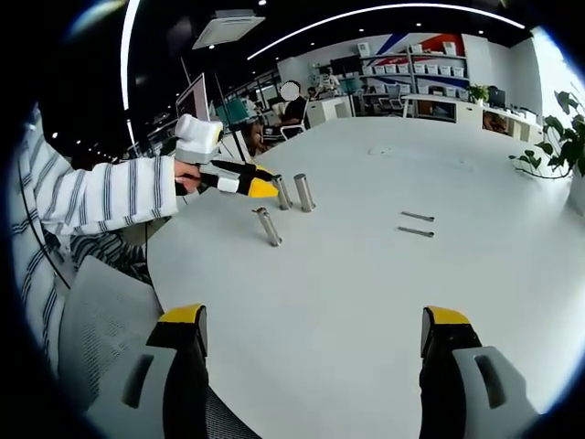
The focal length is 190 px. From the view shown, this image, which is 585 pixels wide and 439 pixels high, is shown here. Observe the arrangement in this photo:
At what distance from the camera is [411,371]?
112mm

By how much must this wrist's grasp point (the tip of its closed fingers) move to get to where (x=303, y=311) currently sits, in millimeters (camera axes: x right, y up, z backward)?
(-4, -32, -68)

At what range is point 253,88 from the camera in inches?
184.18

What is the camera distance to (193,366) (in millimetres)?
54

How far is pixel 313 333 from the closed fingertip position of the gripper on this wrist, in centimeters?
6.5

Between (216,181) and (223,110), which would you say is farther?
(223,110)

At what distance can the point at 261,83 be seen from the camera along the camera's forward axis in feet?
15.736

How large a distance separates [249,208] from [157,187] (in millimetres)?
207

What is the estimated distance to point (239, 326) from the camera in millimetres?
192

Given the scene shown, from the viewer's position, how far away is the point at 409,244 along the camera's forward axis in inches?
8.81

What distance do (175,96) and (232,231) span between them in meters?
5.472

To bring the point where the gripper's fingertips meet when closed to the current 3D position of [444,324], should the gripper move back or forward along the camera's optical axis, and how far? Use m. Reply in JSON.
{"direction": "back", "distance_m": 0.057}

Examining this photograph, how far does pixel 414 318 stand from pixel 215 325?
0.739 ft

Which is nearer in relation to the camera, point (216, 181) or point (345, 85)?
point (216, 181)

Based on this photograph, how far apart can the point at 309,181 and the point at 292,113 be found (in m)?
2.196

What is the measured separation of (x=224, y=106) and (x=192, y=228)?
5.586 feet

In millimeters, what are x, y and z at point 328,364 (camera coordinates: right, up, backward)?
(22, -127, -141)

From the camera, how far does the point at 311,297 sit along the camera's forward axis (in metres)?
0.205

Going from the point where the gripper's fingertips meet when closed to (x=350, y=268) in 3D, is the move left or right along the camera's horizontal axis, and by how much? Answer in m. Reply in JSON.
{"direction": "right", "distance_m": 0.051}

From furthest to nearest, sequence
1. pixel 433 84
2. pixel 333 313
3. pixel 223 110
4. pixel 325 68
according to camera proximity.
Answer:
pixel 325 68 → pixel 433 84 → pixel 223 110 → pixel 333 313

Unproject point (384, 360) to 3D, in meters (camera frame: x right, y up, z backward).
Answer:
(0.071, -0.121, -0.129)

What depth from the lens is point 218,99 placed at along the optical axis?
1563 millimetres

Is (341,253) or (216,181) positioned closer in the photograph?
(341,253)

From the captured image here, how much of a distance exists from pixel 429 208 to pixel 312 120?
358.3cm

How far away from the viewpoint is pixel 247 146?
2163 millimetres

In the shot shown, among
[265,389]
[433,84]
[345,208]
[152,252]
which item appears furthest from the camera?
[433,84]

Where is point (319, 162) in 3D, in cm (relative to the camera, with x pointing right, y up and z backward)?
(4.1, 16.9, -51.0)
